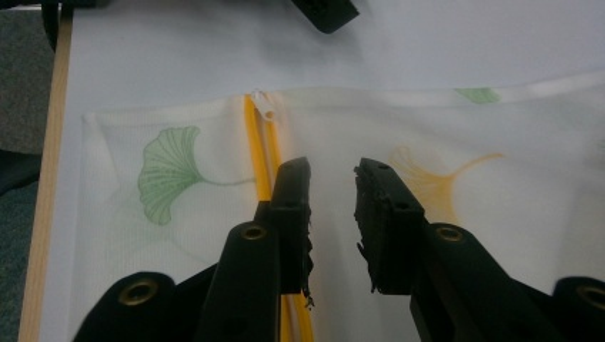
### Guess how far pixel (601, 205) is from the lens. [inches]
7.0 inches from the camera.

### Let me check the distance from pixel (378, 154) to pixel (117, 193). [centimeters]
Close to 13.9 centimeters.

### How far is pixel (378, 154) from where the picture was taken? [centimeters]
About 17.7 centimeters.

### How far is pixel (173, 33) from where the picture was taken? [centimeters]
It's about 19.5 centimeters away.

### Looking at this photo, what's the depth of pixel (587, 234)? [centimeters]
Roughly 17.2 centimeters.

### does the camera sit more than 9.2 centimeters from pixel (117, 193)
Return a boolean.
True

